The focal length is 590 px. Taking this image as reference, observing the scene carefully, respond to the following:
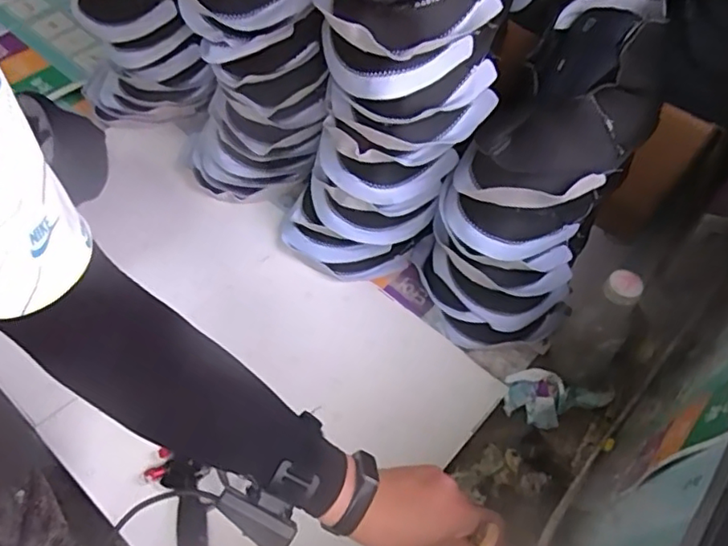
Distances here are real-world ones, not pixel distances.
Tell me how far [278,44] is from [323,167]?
0.17 m

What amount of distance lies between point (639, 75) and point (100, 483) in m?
0.78

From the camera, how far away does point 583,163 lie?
0.68 m

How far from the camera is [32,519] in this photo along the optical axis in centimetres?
59.7

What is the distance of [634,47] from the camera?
634 millimetres

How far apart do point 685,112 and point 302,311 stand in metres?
0.59

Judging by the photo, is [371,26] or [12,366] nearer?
[371,26]

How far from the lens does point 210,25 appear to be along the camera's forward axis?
0.80 meters

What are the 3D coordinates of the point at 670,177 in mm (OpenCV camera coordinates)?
(456, -143, 880)

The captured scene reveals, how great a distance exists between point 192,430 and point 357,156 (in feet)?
1.42

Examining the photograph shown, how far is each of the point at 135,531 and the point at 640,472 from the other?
22.02 inches

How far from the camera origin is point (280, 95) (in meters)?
0.84

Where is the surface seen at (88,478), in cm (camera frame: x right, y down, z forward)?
(-32.6, 24.4, 70.0)

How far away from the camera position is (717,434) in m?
0.50

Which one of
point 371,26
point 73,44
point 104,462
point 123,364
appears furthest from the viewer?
point 73,44

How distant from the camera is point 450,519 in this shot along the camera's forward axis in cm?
49.8

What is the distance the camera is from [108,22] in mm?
973

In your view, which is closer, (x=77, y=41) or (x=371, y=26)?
(x=371, y=26)

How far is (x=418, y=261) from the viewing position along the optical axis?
934mm

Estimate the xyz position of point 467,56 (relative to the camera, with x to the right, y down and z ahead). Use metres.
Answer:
(0.120, -0.253, 0.690)

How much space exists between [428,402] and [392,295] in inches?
7.34

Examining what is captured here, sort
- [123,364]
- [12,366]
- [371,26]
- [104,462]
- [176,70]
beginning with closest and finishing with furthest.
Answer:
[123,364], [371,26], [104,462], [12,366], [176,70]

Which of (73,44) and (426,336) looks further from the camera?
(73,44)
